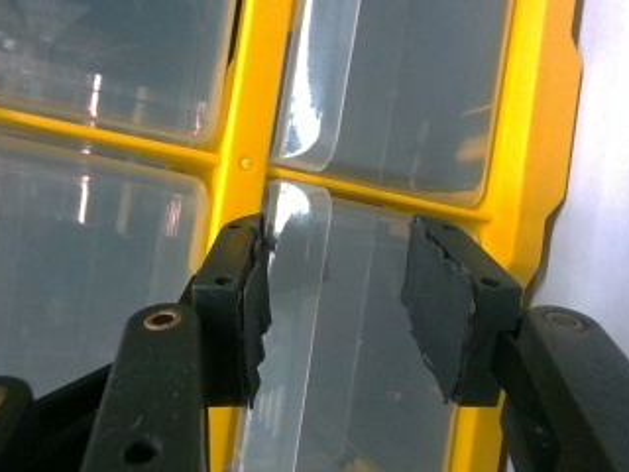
farther from camera (the spot at pixel column 317, row 425 vs the spot at pixel column 99, row 99):
the spot at pixel column 317, row 425
farther from camera (the spot at pixel column 262, row 431 vs the spot at pixel column 10, row 63):
the spot at pixel column 262, row 431
farther from camera (the spot at pixel column 130, row 89 vs the spot at pixel column 323, row 429):
the spot at pixel column 323, row 429
range to the yellow frame bar at column 246, row 126:
10.9 cm
the spot at pixel column 0, row 183 depth:
9.1 cm
real distance the yellow frame bar at column 246, row 126 to the spot at pixel column 0, row 183:
5.7 cm
